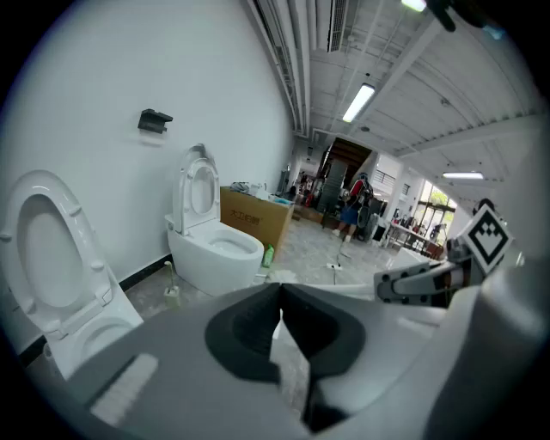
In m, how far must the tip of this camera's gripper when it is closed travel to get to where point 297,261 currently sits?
1.574

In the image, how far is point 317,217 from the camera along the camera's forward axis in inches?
149.13

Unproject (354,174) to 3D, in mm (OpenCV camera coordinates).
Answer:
(2853, -1719, 4351)

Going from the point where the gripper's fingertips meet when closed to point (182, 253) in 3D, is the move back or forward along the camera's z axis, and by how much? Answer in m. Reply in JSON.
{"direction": "forward", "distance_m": 0.629}

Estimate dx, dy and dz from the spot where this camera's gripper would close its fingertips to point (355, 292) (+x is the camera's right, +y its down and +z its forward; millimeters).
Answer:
(127, 76, 83)

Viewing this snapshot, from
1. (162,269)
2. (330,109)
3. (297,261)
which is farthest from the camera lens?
(330,109)

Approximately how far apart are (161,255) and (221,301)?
1.226 meters

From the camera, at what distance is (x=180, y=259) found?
77.0 cm

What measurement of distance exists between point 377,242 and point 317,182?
9.382 ft

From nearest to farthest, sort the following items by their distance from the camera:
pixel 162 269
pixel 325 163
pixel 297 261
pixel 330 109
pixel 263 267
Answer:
pixel 162 269 < pixel 263 267 < pixel 297 261 < pixel 330 109 < pixel 325 163

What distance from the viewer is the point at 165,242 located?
0.848 meters

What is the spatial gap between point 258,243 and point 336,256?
1.602m

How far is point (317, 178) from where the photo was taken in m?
4.731

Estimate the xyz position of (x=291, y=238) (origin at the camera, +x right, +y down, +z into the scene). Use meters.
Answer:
(0.226, 0.330, 2.228)

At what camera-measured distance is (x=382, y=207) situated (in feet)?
11.775

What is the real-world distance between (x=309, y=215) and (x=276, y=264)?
2655mm

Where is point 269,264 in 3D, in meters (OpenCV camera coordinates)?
(-0.098, 0.474, 1.326)

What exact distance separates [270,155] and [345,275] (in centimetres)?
261.0

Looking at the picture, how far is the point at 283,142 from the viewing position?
3167mm

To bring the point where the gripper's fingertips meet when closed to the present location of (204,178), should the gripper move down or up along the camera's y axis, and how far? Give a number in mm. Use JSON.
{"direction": "up", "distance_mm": 362}

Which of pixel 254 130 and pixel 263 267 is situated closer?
pixel 263 267

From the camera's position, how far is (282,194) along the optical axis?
4495 mm

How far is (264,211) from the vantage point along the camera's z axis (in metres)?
1.301

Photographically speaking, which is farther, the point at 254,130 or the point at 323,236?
the point at 323,236

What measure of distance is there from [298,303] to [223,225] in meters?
1.042

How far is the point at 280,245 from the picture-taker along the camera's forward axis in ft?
4.924

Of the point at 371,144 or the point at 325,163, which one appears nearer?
the point at 371,144
